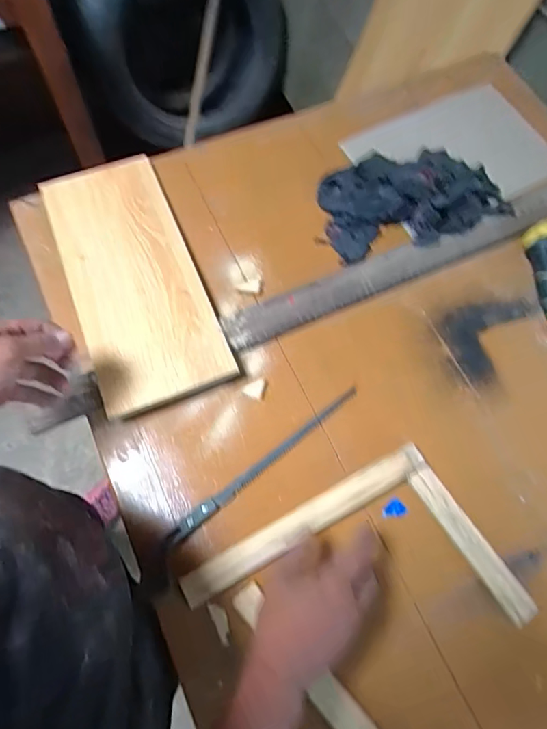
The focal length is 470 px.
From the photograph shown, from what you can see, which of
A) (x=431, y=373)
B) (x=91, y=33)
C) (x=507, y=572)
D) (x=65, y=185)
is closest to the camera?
(x=507, y=572)

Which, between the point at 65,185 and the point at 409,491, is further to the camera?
the point at 65,185

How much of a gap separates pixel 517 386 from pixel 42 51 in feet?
4.070

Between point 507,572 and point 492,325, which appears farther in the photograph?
point 492,325

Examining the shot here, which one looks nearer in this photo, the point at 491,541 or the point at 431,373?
the point at 491,541

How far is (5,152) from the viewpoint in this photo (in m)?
1.484

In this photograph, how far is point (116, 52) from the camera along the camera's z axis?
1329 mm

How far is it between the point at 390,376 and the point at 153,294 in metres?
0.317

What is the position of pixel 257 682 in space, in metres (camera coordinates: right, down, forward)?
(-0.013, 0.248, 0.367)

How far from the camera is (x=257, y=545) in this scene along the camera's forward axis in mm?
504

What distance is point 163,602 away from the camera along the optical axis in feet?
1.595

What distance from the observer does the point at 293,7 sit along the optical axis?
1.434 metres

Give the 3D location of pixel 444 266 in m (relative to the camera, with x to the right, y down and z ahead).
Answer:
(0.233, -0.133, 0.640)

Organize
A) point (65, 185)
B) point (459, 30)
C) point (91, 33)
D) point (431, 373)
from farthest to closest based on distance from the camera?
point (91, 33) → point (459, 30) → point (65, 185) → point (431, 373)

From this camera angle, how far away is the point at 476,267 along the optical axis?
2.113 feet

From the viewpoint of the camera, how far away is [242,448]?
1.809 ft

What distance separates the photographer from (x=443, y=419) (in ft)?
1.901

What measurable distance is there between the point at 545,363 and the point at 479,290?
0.410ft

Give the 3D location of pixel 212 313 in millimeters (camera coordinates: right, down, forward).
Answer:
(-77, -64, 596)

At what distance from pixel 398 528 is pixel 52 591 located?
0.375 m

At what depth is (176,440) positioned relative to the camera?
21.82 inches

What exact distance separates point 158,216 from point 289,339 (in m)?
0.255

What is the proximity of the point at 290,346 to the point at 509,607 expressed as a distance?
0.370m
